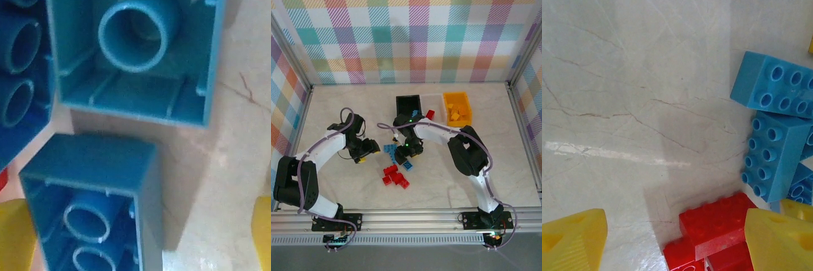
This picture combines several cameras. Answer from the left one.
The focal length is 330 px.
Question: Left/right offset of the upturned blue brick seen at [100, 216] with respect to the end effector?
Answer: left by 11 millimeters

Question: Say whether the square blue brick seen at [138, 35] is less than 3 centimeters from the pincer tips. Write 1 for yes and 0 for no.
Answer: 0

